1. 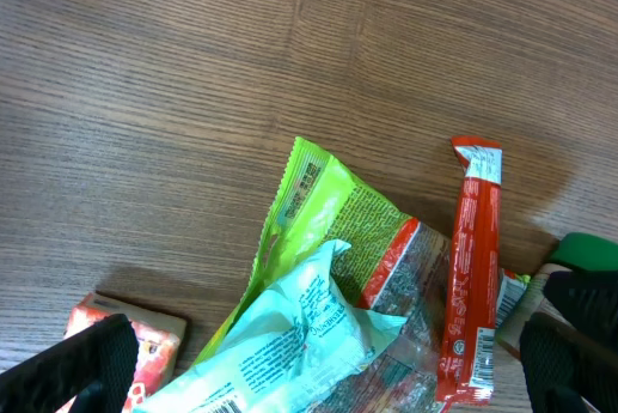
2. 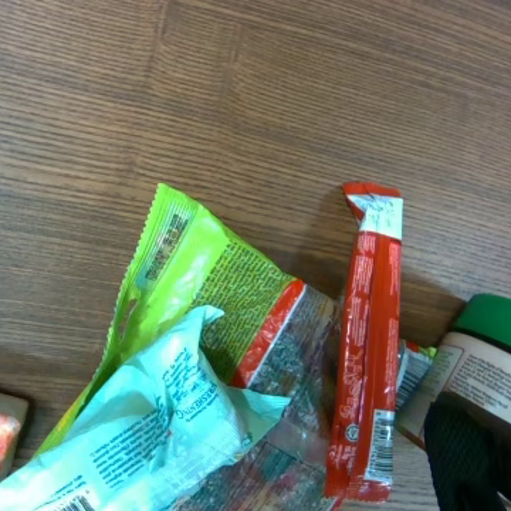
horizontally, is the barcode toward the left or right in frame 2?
right

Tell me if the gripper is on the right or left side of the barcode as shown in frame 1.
left

